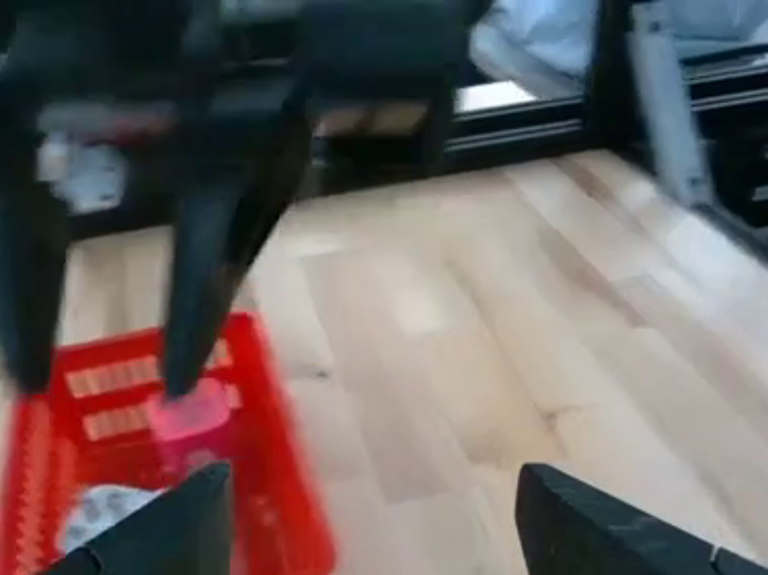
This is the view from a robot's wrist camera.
What's the remaining forward stroke to the red basket at pixel (81, 440) in centimetres? Just the number. Answer: 19.1
Is the target, the red basket at pixel (81, 440), left or right of where the fingers are? Answer: left
